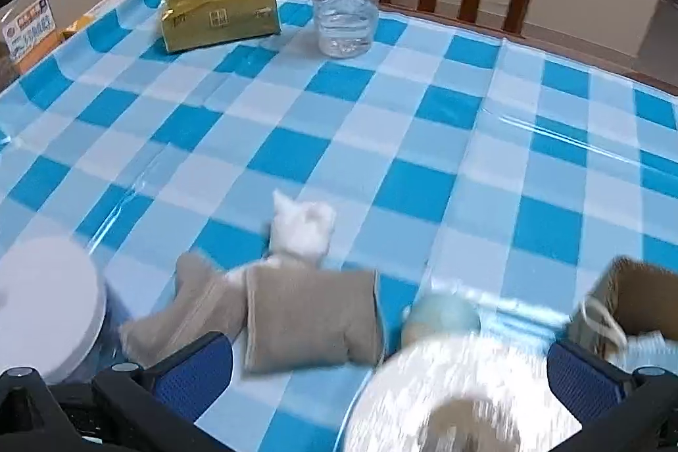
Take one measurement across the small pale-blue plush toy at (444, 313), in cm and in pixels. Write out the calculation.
Actual span ≈ 4.1 cm
Endpoints: (403, 322), (475, 308)
Span in pixels = √((475 − 403)² + (322 − 308)²) = 73 px
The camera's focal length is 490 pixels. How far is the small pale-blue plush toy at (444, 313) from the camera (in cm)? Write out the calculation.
Distance = focal length × actual span / span in pixels = 490 × 4.1 / 73 = 27.5 cm
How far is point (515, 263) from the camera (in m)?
0.340
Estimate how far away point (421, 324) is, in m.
0.266
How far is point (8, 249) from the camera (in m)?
0.312
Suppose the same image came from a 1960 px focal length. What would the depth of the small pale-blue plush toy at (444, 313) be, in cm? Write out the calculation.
Distance = focal length × actual span / span in pixels = 1960 × 4.1 / 73 = 110.1 cm
